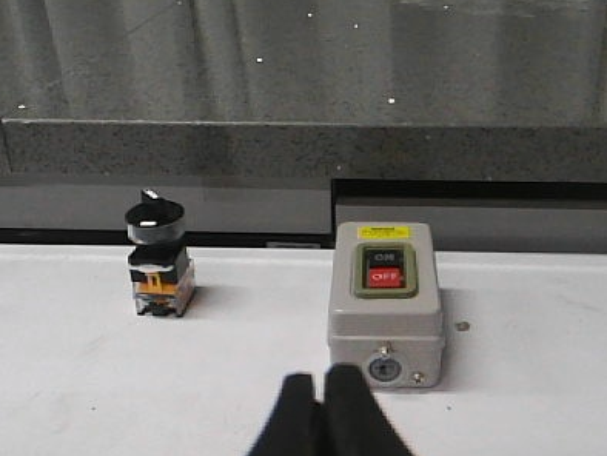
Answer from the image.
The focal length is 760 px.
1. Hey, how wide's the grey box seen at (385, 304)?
Probably around 56 millimeters.
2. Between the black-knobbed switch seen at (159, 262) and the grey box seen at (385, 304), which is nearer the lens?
The grey box is nearer.
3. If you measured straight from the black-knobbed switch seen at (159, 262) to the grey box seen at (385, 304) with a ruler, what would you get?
144 millimeters or so.
